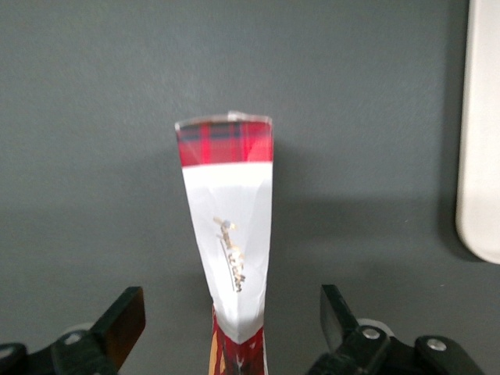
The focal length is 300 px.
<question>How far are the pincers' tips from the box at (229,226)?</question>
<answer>I'd put it at 58 mm.</answer>
